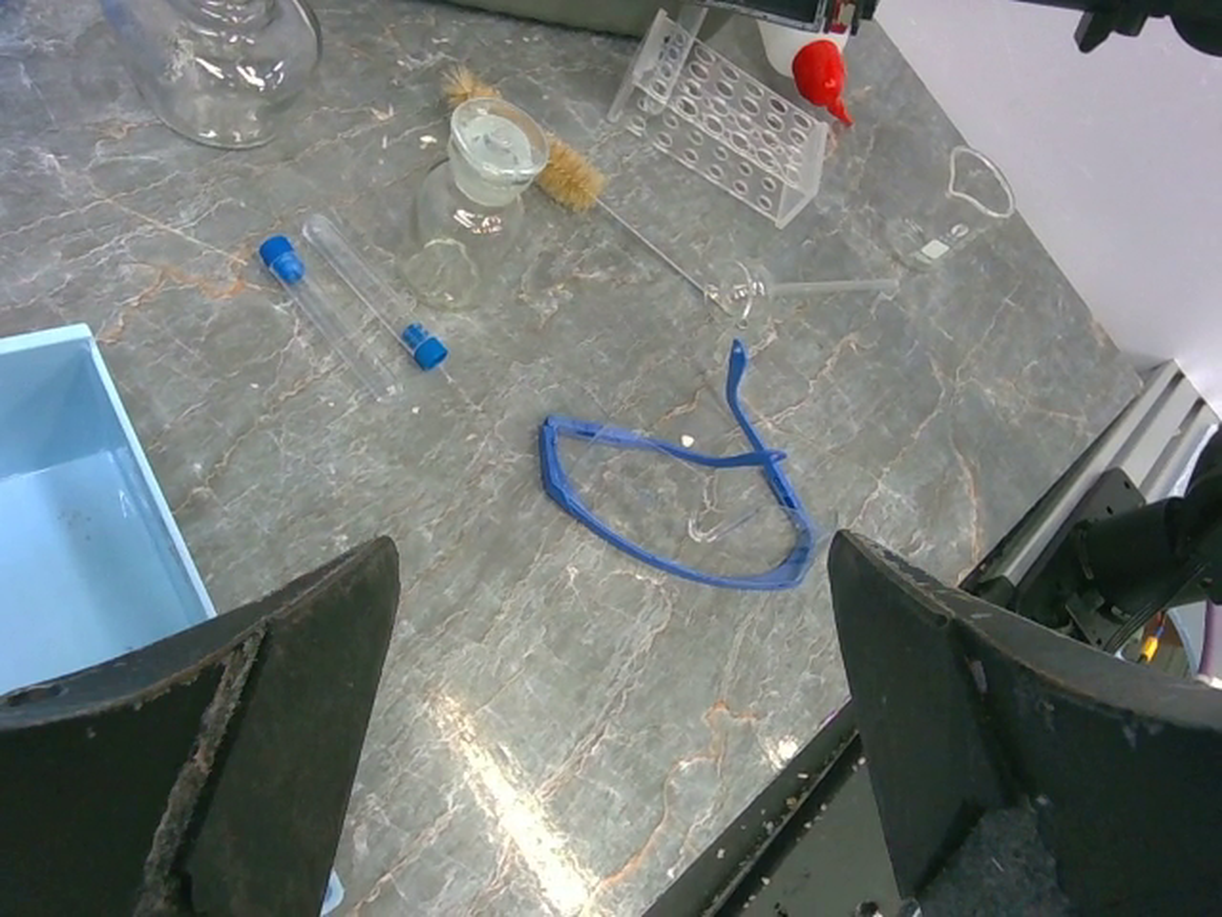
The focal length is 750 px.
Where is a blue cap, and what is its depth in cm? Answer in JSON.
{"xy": [277, 253], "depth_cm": 30.8}
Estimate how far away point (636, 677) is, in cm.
31.7
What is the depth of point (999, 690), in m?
0.08
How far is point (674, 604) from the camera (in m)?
0.34
